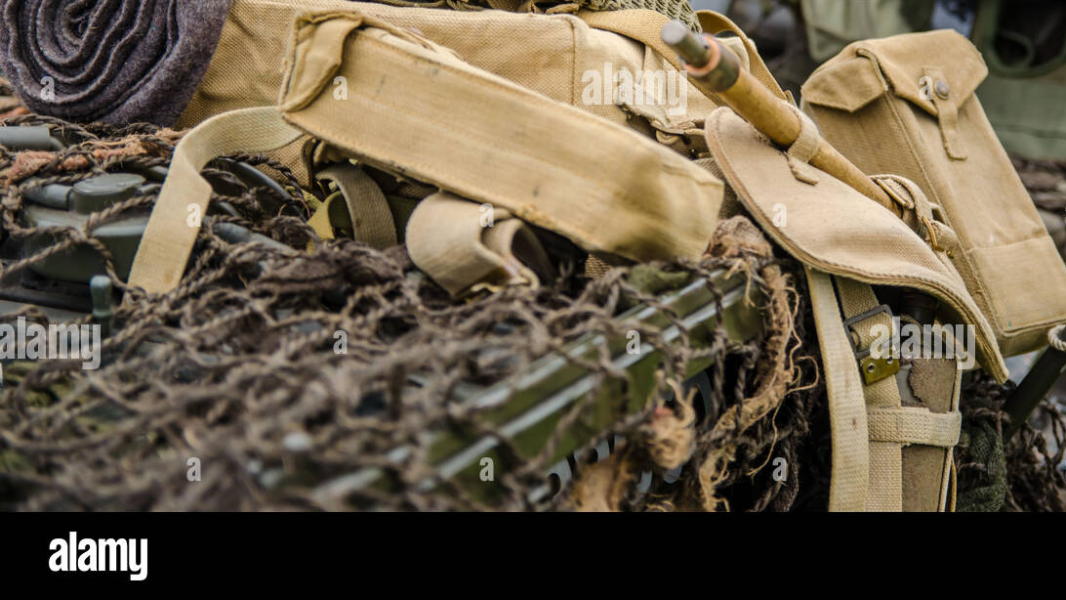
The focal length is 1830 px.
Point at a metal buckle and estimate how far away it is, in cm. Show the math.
Location: (863, 353)
Endpoints: (868, 310), (877, 380)
Span in the image = √((877 - 868)² + (380 - 310)²) = 71 px
Physical span ≈ 4.6 cm
Distance = focal length · physical span / span in the image = 1830 · 4.6 / 71 = 118.6 cm
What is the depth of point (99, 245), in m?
1.072
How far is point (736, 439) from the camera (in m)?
1.119
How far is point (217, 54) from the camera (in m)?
1.255
